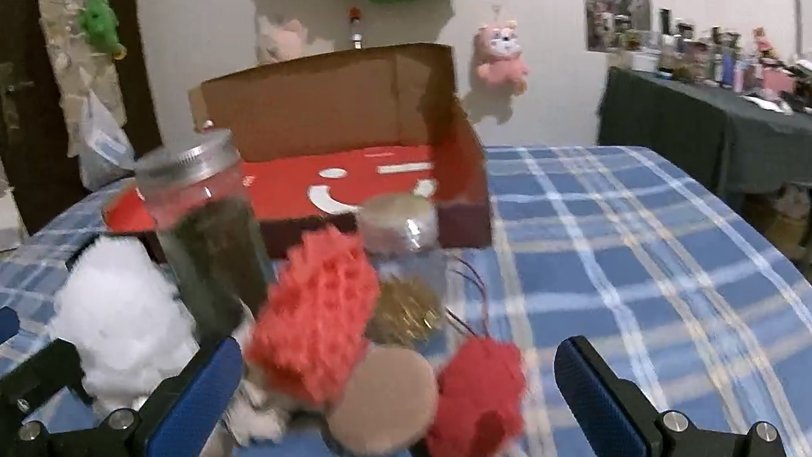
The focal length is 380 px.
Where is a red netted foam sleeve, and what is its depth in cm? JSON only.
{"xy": [308, 341], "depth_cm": 14.0}
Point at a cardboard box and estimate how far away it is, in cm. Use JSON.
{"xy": [360, 110], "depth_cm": 49.4}
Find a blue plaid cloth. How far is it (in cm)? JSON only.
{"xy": [609, 246], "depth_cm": 26.9}
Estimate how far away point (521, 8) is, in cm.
110.8
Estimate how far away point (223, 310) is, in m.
0.190
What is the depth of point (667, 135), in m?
0.836
